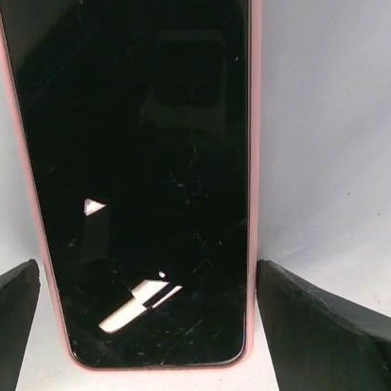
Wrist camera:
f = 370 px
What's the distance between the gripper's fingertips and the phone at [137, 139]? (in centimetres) 5.4
